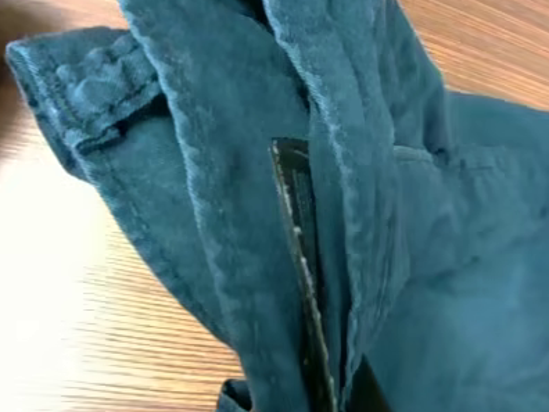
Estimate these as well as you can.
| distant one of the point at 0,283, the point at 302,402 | point at 0,283 |
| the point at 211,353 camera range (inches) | 9 |
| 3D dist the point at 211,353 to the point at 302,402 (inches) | 7 |
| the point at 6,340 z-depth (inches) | 9 |
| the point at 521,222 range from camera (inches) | 11 |
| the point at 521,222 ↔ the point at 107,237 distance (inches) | 10 |
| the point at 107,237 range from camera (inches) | 9 |
